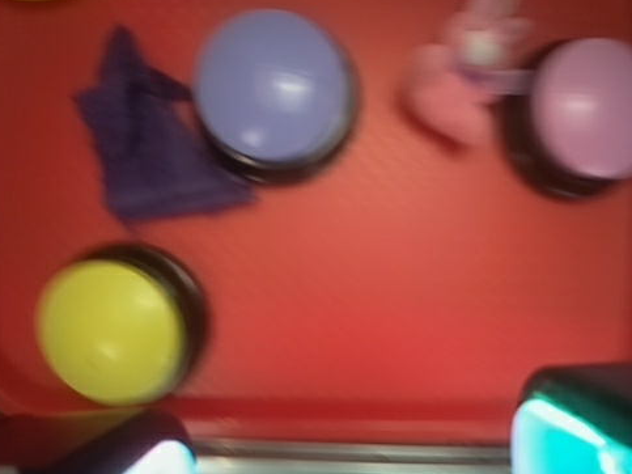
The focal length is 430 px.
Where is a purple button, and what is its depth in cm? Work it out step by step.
Location: (274, 92)
Opposite edges: (263, 9), (283, 167)
Span in the image = √((283 − 263)² + (167 − 9)²) = 159 px
Actual span ≈ 7.0 cm
Distance = focal length × actual span / span in the image = 430 × 7.0 / 159 = 18.9 cm
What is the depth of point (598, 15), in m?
0.231
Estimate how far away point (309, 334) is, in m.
0.239
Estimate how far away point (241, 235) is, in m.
0.232
